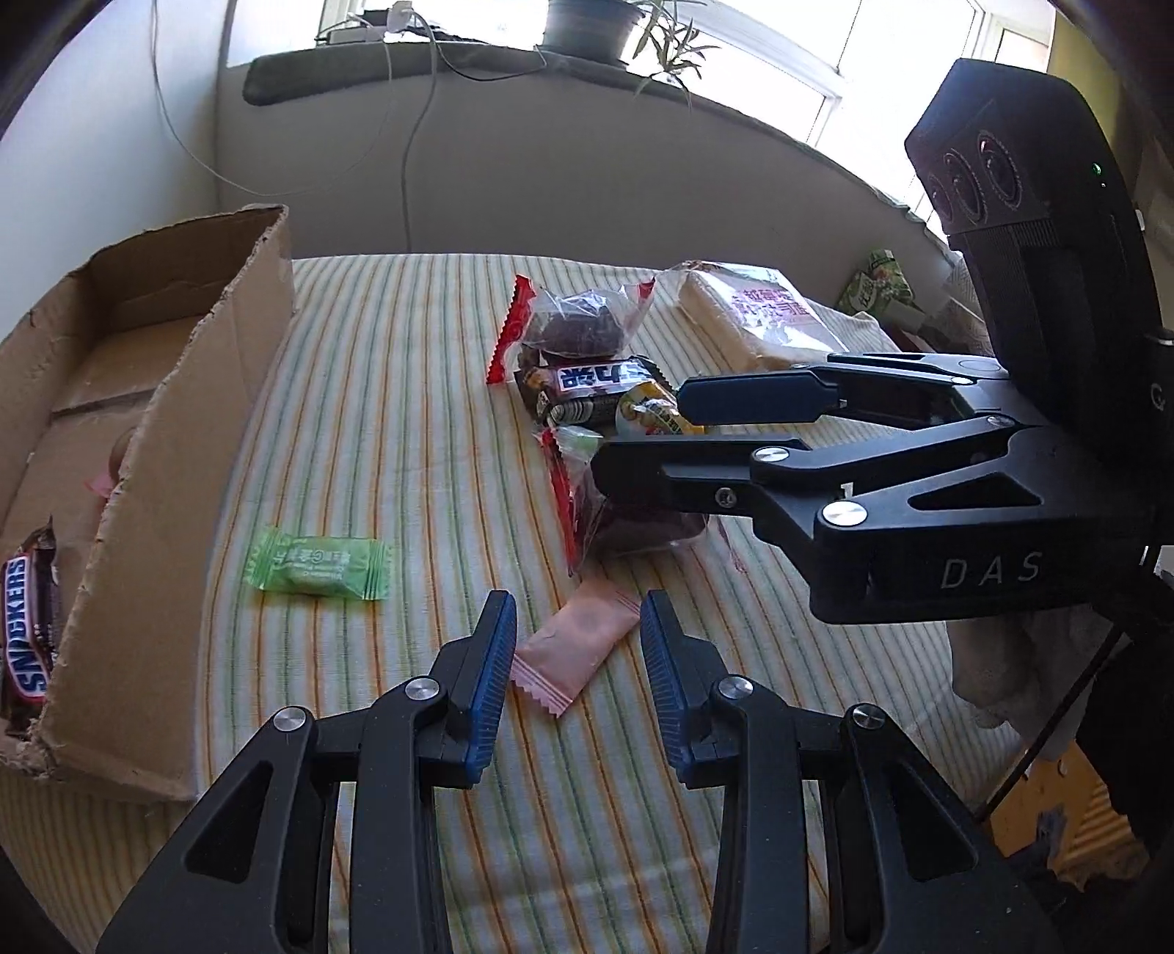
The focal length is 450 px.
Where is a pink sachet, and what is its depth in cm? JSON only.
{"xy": [580, 646], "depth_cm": 13.0}
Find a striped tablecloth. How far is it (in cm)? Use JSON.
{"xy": [412, 353], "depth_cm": 20.5}
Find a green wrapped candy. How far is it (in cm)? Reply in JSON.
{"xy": [320, 563], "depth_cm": 12.2}
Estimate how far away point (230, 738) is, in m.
0.08
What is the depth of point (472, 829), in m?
0.09
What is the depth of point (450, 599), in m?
0.13
